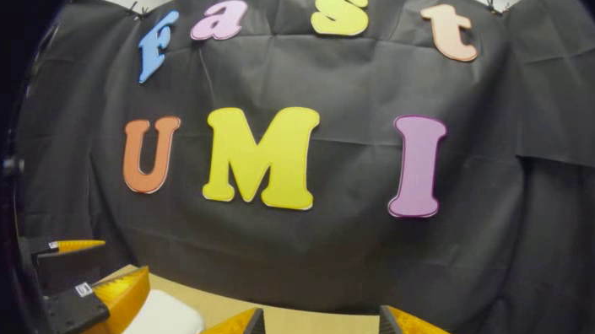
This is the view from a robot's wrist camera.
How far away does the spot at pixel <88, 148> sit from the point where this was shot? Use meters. Roughly 1.047 m.
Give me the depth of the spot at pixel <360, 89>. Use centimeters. That's 75.9 cm.
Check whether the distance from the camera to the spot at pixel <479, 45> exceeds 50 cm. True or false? True
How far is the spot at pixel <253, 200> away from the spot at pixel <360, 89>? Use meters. roughly 0.470 m
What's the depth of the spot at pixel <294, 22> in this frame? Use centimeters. About 82.2 cm from the camera.
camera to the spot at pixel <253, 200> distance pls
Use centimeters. It's roughly 77.8 cm from the lens.
